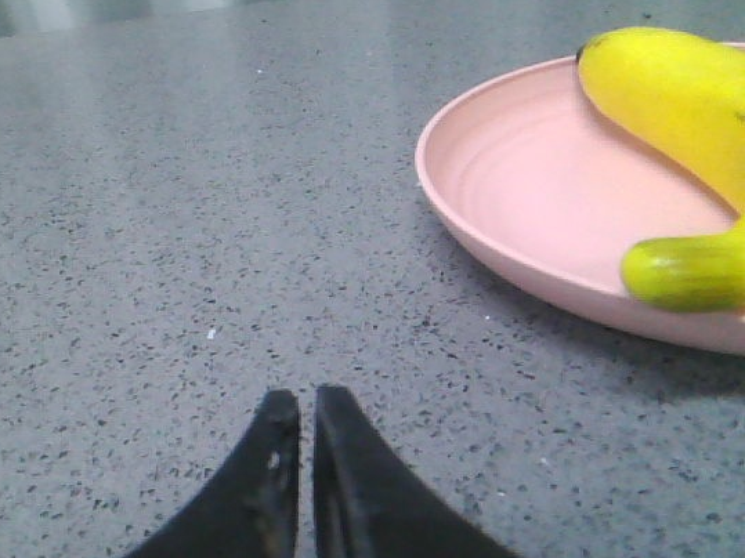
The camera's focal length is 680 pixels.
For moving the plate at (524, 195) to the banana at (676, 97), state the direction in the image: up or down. Up.
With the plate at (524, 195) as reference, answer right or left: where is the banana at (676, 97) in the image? Right.
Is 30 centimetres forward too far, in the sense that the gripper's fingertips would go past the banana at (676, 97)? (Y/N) Y.
